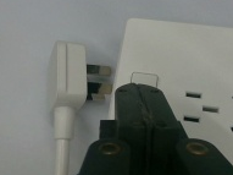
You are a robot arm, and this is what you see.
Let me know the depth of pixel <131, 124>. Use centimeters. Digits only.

7.7

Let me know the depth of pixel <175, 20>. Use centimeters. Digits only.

17.8

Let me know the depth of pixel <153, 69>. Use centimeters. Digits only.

14.3

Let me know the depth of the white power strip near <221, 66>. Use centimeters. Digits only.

13.9

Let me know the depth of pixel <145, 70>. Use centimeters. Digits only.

14.3

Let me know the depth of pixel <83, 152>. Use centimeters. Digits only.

15.6

